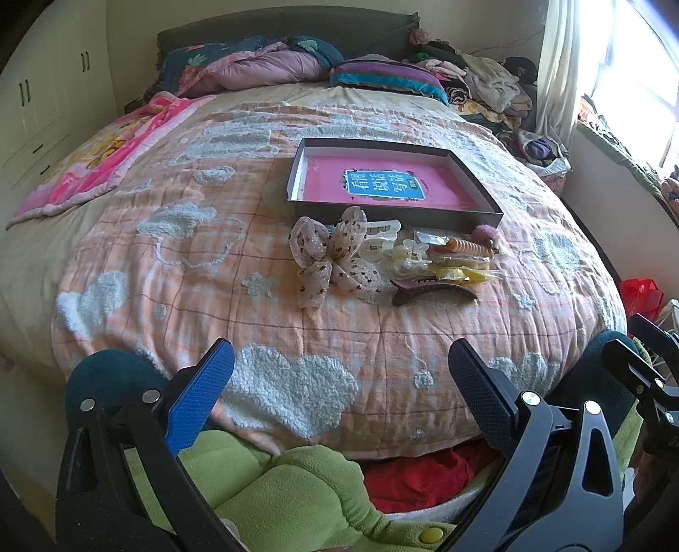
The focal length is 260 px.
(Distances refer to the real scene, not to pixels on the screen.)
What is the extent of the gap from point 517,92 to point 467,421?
2.071 m

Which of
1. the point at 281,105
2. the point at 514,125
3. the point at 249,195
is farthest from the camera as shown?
the point at 514,125

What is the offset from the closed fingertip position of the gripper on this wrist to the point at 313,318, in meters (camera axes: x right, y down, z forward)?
(-0.024, 0.011, 0.118)

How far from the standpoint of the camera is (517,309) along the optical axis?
0.868ft

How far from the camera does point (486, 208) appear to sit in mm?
359

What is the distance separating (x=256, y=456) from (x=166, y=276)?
0.729 ft

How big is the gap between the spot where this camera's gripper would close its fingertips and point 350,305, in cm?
12.9

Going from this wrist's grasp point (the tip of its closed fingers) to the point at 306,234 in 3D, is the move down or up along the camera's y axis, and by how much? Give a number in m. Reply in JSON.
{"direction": "up", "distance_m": 0.070}

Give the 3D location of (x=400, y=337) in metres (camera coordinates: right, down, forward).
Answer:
(0.060, 0.064, 0.242)

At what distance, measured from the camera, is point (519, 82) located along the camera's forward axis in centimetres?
122.9

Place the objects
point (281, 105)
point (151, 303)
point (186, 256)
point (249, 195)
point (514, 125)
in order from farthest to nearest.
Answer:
point (514, 125) > point (281, 105) > point (249, 195) > point (186, 256) > point (151, 303)

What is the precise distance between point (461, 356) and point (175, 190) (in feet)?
1.545

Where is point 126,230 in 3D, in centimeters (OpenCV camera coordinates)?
(-33.1, -6.3, 30.5)

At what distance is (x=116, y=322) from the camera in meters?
0.215

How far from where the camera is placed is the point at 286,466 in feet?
0.475

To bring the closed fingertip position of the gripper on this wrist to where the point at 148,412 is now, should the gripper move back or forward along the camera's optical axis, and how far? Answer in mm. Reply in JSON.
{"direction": "back", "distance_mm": 76}

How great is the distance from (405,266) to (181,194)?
14.58 inches

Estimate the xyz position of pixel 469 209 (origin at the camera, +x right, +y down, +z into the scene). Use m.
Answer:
(0.208, -0.098, 0.372)

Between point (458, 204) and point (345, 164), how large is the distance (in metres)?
0.211

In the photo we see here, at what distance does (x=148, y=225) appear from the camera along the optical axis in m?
0.314

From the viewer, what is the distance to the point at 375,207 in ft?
0.991

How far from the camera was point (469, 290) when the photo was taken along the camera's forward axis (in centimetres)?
28.4

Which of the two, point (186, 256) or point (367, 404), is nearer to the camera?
point (367, 404)

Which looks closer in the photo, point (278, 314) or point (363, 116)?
point (278, 314)

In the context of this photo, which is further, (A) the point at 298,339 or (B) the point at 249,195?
(B) the point at 249,195

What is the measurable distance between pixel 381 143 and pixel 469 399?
0.476 metres

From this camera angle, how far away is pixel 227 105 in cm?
81.4
